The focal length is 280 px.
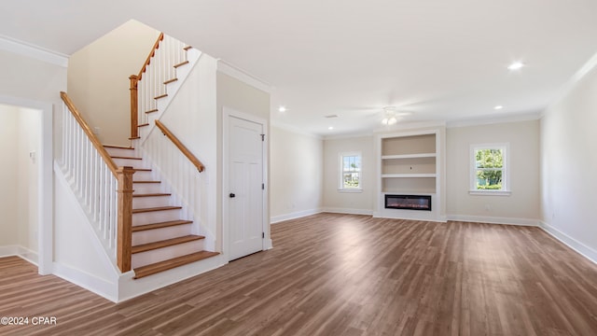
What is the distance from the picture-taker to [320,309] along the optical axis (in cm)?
254

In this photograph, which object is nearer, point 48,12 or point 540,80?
point 48,12

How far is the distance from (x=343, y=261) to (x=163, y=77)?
13.2 ft

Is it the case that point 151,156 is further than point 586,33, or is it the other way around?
point 151,156

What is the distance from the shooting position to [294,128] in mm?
8484

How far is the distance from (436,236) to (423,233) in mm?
297

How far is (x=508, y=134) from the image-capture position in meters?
7.23

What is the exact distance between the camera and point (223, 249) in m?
3.80

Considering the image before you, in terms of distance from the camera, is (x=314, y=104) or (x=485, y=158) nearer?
(x=314, y=104)

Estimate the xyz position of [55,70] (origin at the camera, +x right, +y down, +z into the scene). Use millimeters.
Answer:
(-3015, -1210, 3492)

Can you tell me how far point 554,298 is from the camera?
2.79m

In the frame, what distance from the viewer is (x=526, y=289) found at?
3.00 metres

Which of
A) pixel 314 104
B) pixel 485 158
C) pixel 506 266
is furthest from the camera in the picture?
pixel 485 158

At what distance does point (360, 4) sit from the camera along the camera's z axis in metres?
2.57

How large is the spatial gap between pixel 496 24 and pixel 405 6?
110cm

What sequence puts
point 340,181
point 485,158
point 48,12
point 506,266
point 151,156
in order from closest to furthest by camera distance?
point 48,12
point 506,266
point 151,156
point 485,158
point 340,181

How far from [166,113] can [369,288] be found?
3739 mm

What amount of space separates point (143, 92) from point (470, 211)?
824 centimetres

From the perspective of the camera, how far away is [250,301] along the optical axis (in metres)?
2.71

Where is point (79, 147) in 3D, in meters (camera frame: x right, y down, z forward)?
(-2.56, -0.25, 3.29)

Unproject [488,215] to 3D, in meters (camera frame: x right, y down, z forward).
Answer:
(5.00, 1.24, 7.41)

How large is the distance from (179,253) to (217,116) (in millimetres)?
1814

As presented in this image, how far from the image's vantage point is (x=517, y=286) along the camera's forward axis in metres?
3.10
